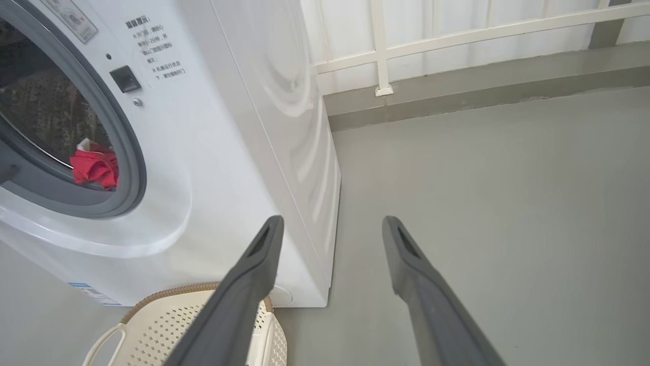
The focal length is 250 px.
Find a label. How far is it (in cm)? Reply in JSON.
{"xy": [102, 299], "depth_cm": 51.0}
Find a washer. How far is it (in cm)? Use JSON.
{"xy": [184, 74], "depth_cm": 18.5}
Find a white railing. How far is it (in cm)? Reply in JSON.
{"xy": [549, 21], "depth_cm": 72.0}
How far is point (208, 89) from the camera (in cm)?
19.0
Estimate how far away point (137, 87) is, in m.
0.209
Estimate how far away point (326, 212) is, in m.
0.488
